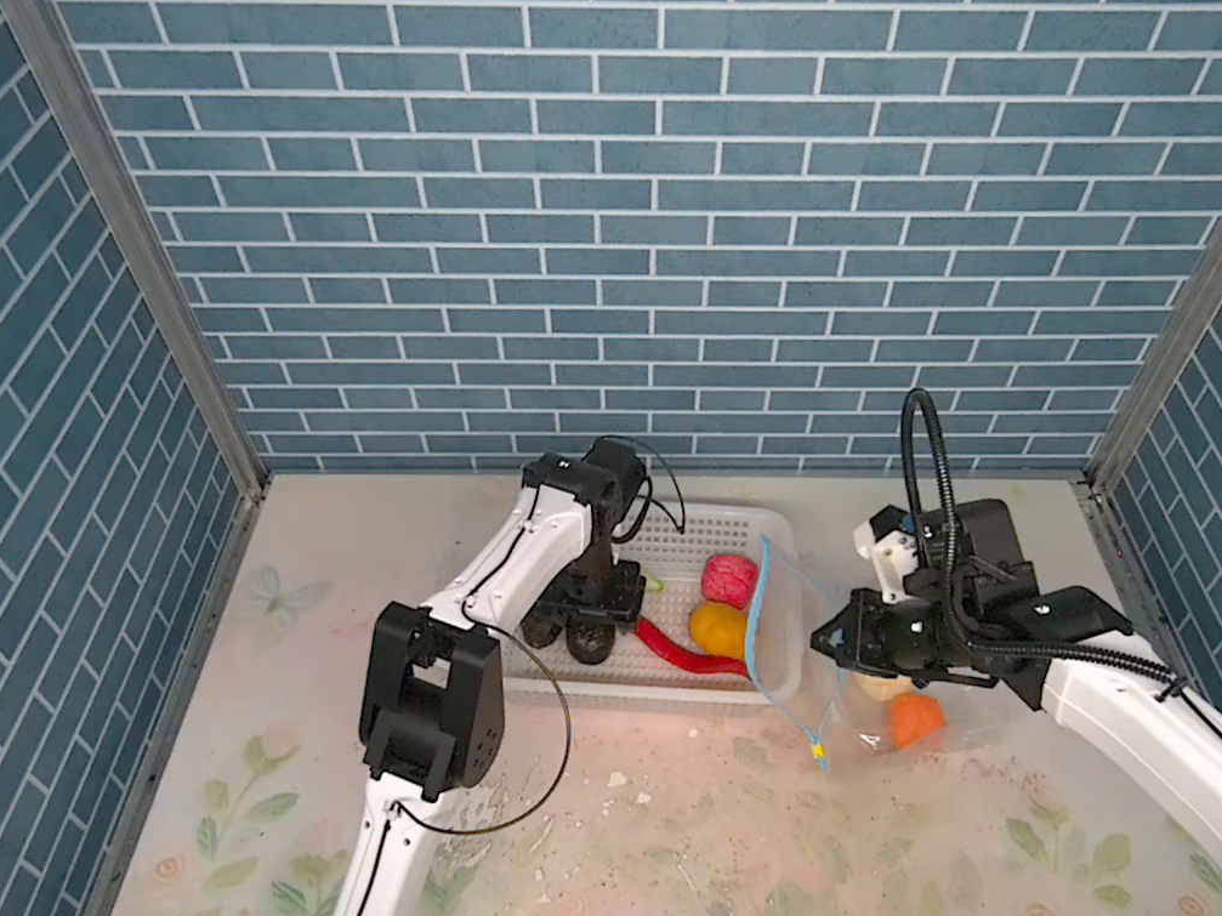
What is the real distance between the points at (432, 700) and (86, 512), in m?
0.499
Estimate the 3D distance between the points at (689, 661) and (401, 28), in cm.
69.8
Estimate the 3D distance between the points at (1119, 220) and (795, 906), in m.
0.812
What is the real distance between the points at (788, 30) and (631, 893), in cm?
83.3
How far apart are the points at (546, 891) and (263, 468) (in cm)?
74.3
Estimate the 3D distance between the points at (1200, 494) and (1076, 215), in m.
0.365
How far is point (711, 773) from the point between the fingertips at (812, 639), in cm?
21.1
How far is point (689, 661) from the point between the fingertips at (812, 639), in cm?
21.2
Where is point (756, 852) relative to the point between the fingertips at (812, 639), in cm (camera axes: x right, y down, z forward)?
-4.5, 22.1, 6.4
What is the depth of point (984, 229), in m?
0.992
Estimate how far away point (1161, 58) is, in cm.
85.8
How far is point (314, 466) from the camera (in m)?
1.270
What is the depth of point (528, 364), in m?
1.129
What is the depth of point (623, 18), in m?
0.821
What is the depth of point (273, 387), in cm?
115.5
